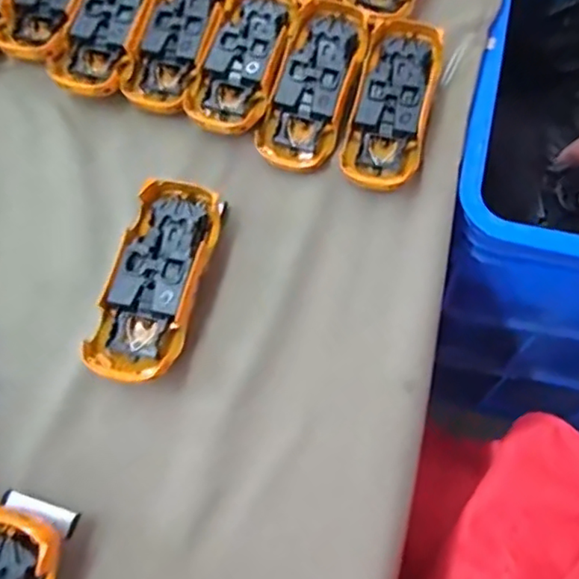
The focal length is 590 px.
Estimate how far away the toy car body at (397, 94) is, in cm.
43.3
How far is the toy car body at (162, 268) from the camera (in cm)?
37.5
